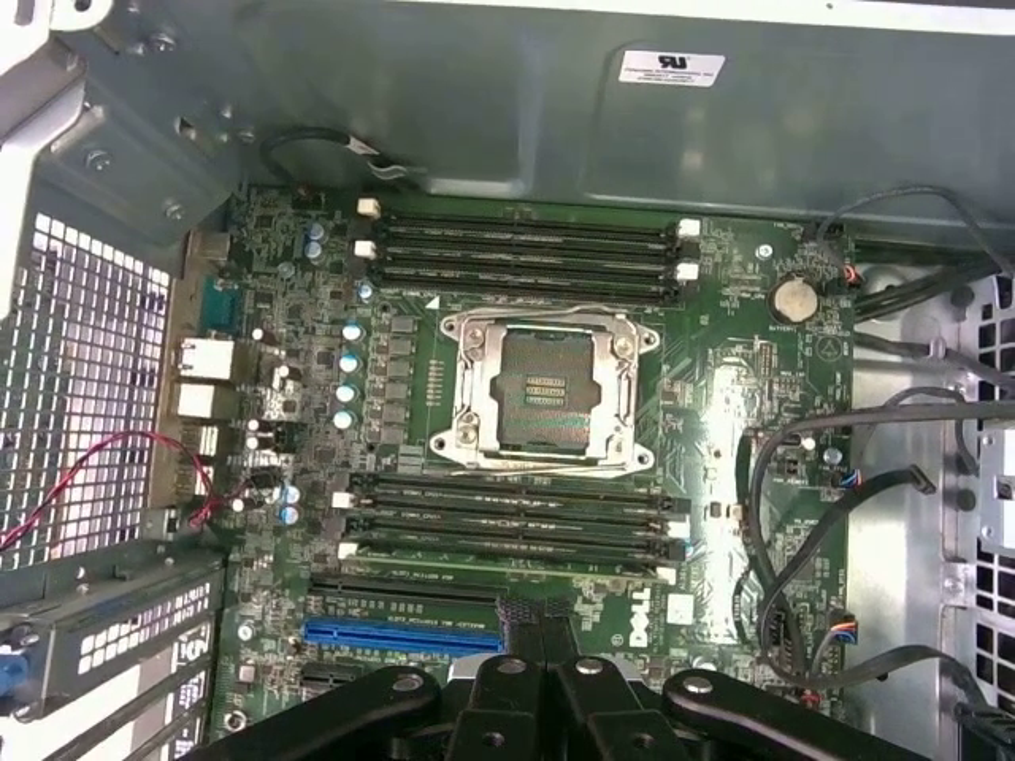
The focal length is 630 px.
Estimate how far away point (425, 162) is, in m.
0.28
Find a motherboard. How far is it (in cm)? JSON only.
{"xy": [481, 408], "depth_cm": 28.9}
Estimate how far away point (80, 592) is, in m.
0.21
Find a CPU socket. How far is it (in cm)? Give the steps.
Pixel: (547, 376)
Endpoints: (457, 384), (636, 394)
Span in pixels = √((636 - 457)² + (394 - 384)²) = 179 px
True span ≈ 8.3 cm
Distance = focal length × true span / span in pixels = 630 × 8.3 / 179 = 29.2 cm
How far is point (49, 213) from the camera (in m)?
0.19
